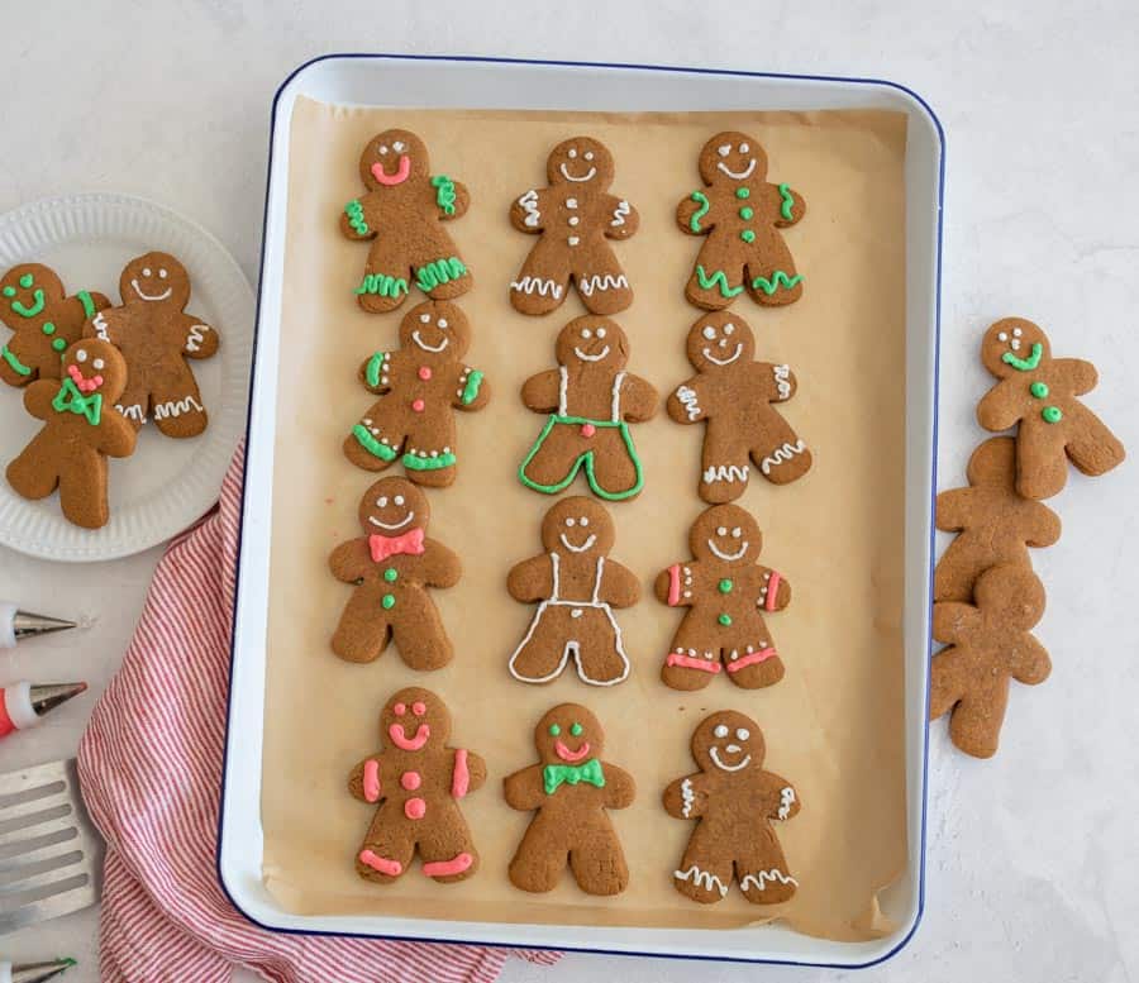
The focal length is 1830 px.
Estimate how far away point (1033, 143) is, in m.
0.884
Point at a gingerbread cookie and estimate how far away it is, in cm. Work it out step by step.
Location: (733, 816)
Edge pixels: (723, 710), (748, 900)
Span in the image = sqrt((748 - 723)^2 + (900 - 710)^2) = 192 px
Actual span: about 8.6 cm
Depth = focal length * actual span / span in the image = 1830 * 8.6 / 192 = 82.0 cm
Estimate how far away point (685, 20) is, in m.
0.892
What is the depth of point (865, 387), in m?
0.842
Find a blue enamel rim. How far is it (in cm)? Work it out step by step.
Location: (935, 482)
Edge pixels: (568, 950), (625, 65)
Span in the image = sqrt((625 - 568)^2 + (950 - 65)^2) = 887 px
Actual span: about 40.9 cm
Depth = focal length * actual span / span in the image = 1830 * 40.9 / 887 = 84.4 cm
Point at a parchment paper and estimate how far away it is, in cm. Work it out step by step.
Location: (503, 524)
Edge pixels: (572, 922), (635, 119)
Span in the image = sqrt((635 - 572)^2 + (922 - 119)^2) = 805 px
Actual span: about 37.0 cm
Depth = focal length * actual span / span in the image = 1830 * 37.0 / 805 = 84.1 cm
